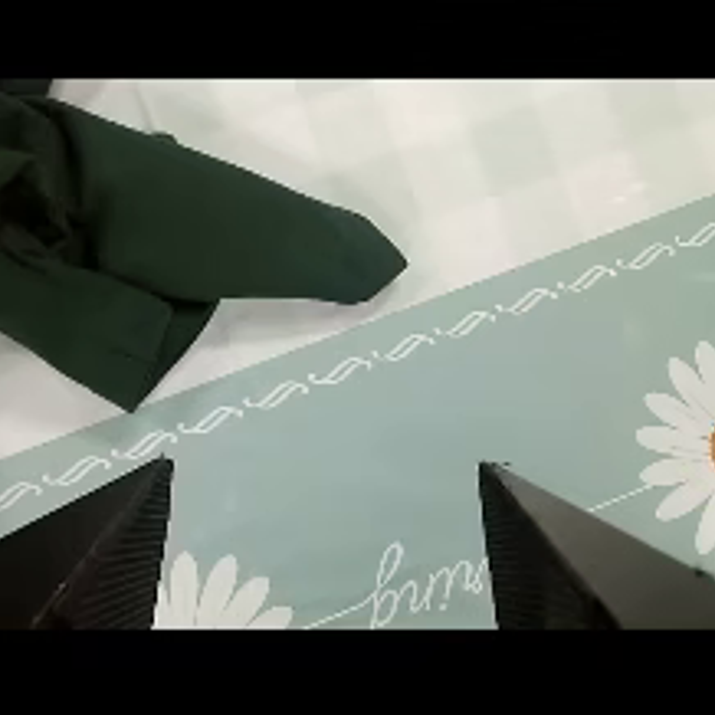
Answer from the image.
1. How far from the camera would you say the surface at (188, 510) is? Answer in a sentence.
Seen from the camera, the surface at (188, 510) lies at a depth of 388 millimetres.
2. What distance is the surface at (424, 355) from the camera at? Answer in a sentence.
The surface at (424, 355) sits 408 millimetres from the camera.
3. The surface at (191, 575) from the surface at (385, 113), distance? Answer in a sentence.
Going straight from the surface at (191, 575) to the surface at (385, 113) covers 255 millimetres.
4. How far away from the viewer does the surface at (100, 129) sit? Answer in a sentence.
In this image, the depth of the surface at (100, 129) is roughly 363 millimetres.
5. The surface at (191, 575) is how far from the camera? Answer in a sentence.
The depth at the surface at (191, 575) is 387 millimetres.
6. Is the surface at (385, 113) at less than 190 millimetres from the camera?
No.
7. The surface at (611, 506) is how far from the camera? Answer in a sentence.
The estimated depth of the surface at (611, 506) from the camera is 418 millimetres.
